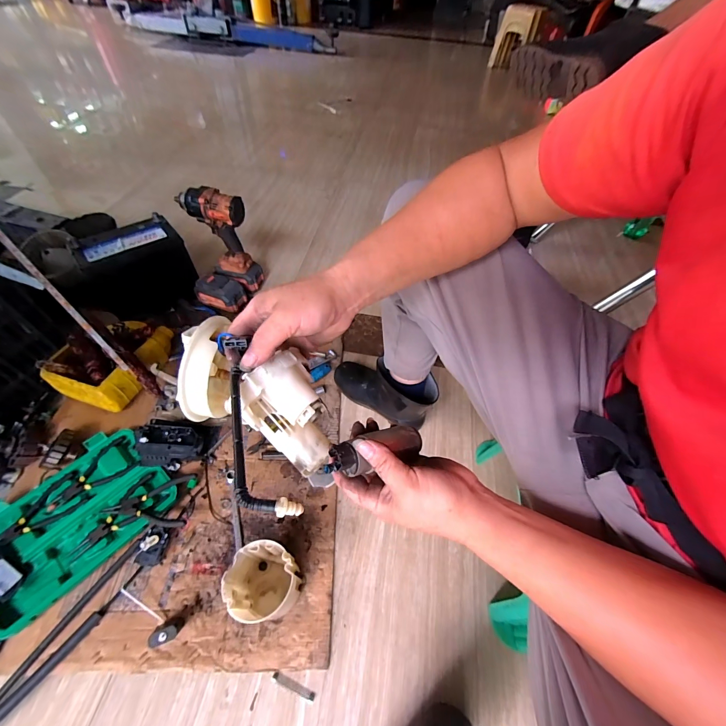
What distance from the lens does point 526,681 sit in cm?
51.0

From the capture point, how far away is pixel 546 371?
1.180 feet

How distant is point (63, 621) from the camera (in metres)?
0.530

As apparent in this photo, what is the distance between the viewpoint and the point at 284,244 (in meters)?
1.177

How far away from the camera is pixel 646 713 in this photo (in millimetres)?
211

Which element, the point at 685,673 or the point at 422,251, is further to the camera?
the point at 422,251

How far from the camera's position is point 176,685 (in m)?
0.501

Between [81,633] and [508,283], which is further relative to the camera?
[81,633]

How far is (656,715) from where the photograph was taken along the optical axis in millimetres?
211

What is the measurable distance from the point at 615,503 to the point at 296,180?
5.251 ft

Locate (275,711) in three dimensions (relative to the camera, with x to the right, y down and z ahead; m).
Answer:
(-0.130, 0.516, 0.482)

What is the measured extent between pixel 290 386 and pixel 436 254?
0.649ft

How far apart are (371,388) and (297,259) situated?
62.8cm

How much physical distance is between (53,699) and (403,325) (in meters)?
0.775

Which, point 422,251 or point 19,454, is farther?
point 19,454

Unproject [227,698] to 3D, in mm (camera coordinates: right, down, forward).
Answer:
(-205, 509, 494)

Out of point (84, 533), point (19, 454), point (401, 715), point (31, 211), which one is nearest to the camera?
point (401, 715)

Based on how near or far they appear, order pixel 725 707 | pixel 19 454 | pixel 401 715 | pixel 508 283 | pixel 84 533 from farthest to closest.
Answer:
pixel 19 454
pixel 84 533
pixel 401 715
pixel 508 283
pixel 725 707

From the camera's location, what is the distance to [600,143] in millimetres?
239

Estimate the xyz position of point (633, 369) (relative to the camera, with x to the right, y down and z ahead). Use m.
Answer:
(0.272, 0.006, 0.327)

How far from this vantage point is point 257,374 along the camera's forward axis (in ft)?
1.013

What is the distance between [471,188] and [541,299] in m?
0.163

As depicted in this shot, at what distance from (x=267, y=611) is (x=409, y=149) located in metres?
2.146
